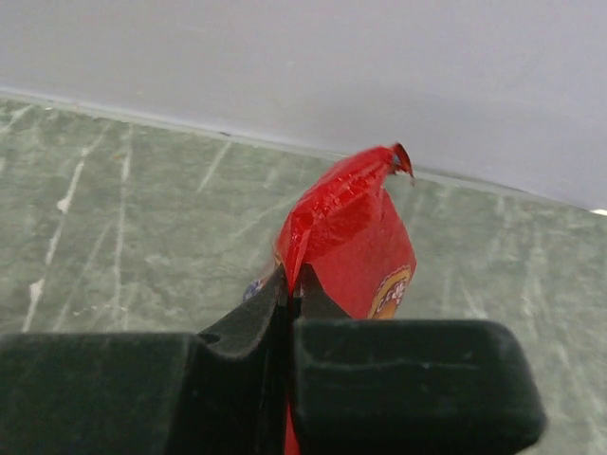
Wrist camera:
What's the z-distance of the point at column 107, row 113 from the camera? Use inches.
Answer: Around 13.5 in.
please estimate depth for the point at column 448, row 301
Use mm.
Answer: Around 363 mm.
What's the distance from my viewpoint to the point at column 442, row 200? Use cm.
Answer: Around 40.1 cm.
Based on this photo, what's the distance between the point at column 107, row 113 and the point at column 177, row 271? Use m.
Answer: Around 0.165 m.
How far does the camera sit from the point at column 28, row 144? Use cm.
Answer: Around 31.6 cm.
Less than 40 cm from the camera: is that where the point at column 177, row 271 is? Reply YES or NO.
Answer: YES.
